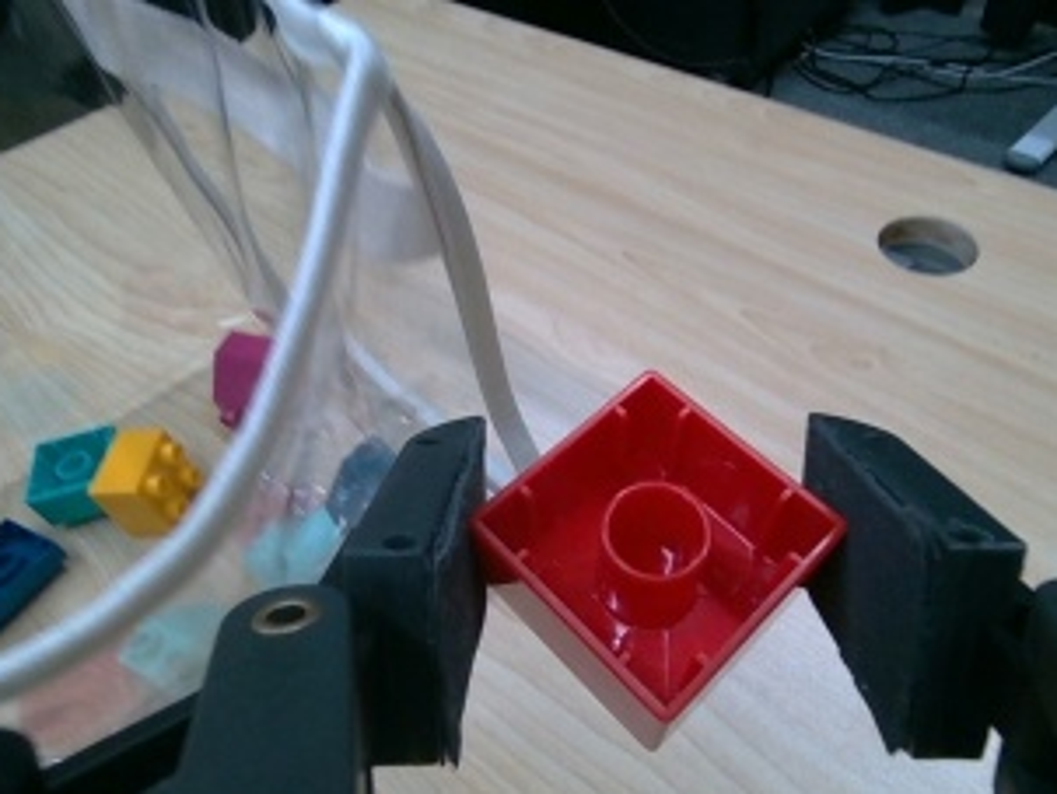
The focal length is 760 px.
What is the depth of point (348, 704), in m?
0.056
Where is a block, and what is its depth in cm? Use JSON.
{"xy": [145, 484], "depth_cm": 29.1}
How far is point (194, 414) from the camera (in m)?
0.353
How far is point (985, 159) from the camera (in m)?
1.533
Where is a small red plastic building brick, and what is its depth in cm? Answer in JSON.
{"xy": [656, 533], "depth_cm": 9.2}
